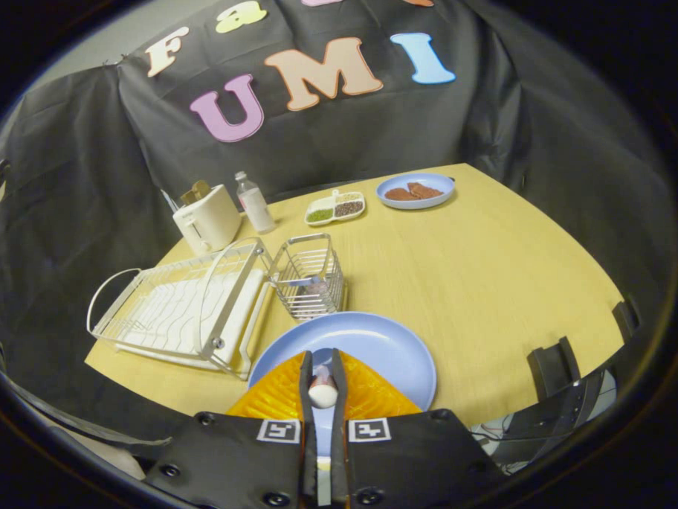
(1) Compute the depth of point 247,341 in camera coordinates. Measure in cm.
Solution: Roughly 30 cm
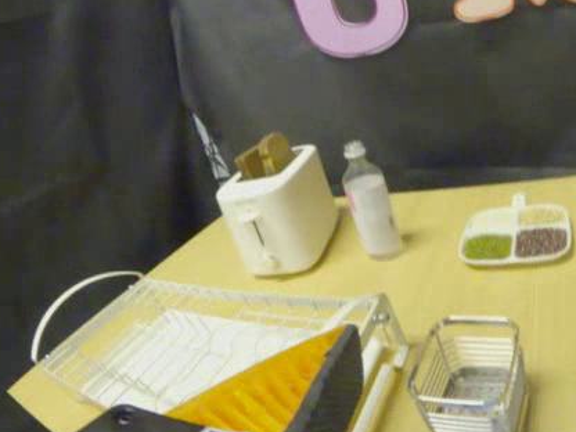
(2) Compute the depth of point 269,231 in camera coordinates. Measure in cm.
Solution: Roughly 68 cm
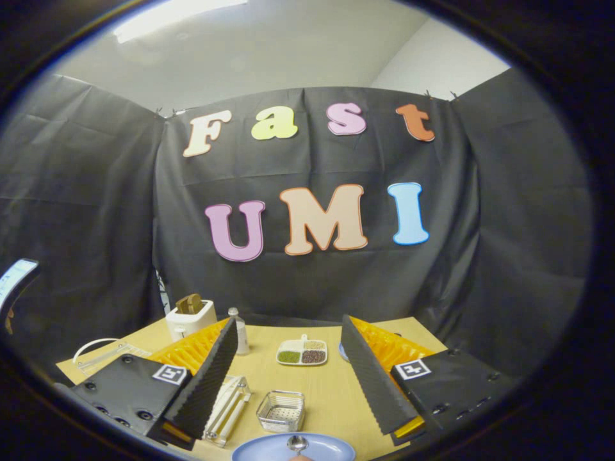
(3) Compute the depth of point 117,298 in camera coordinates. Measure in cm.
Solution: Roughly 63 cm
